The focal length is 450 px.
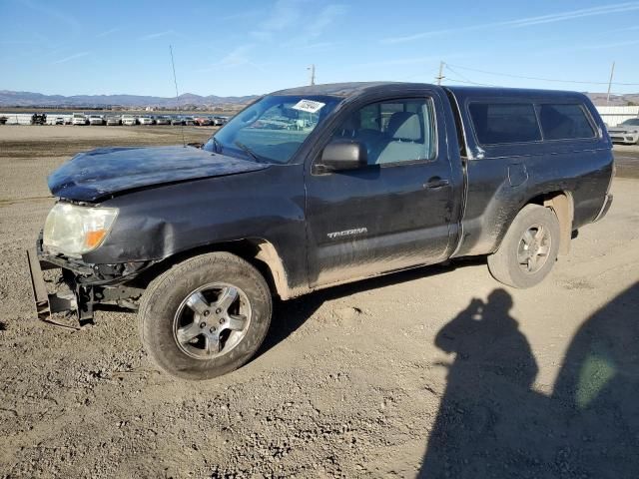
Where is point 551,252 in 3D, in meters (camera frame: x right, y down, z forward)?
(2.47, 0.14, 4.74)

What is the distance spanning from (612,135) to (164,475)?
29.8 metres

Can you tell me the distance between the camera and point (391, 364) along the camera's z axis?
128 inches

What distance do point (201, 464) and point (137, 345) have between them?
4.66ft

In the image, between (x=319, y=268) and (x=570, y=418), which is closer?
(x=570, y=418)

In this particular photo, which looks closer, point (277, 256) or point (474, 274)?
point (277, 256)

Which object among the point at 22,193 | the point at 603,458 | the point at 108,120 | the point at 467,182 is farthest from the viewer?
the point at 108,120

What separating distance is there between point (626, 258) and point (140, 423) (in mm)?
5627

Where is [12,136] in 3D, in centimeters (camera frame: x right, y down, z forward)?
(-1891, -636, 2742)

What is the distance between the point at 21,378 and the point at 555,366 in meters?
3.72

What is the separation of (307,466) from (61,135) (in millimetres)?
33484

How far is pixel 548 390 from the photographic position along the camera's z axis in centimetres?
294

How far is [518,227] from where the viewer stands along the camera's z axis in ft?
14.5

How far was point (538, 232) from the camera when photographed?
15.3ft

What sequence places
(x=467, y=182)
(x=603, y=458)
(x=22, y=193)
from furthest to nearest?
1. (x=22, y=193)
2. (x=467, y=182)
3. (x=603, y=458)

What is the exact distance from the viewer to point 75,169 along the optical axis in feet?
10.6

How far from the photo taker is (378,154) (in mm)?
3562

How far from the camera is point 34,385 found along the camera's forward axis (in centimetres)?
294

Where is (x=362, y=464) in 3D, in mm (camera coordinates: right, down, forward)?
(228, 1183, 2340)

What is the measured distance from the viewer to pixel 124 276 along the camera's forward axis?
2.68 metres

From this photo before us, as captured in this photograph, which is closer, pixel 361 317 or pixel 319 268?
pixel 319 268

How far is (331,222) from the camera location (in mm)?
3244

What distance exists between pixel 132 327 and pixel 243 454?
1.80m
